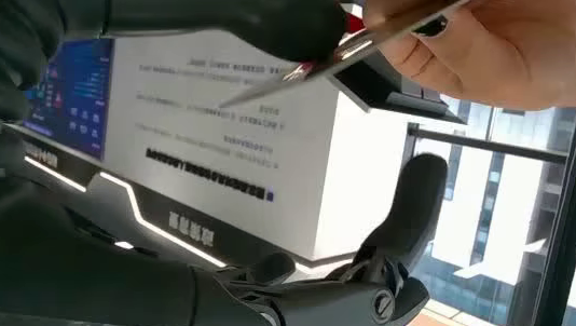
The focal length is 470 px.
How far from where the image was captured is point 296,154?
11.588ft

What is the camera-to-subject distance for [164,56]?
477.5cm

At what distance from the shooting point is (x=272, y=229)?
12.129 ft

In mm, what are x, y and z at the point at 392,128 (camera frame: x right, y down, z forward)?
(887, -286, 3866)

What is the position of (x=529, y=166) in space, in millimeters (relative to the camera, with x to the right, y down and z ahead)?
(1929, 29, 3516)

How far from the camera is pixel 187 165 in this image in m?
4.414

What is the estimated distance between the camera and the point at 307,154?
11.349ft

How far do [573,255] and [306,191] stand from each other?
2.030 metres

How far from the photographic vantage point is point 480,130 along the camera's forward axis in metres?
3.811

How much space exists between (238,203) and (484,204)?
2071 millimetres

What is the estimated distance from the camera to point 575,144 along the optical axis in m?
3.118

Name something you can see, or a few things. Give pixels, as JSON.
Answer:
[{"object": "ID card", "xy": [391, 27]}]

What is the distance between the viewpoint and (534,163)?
11.451 feet

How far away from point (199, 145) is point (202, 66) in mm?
724
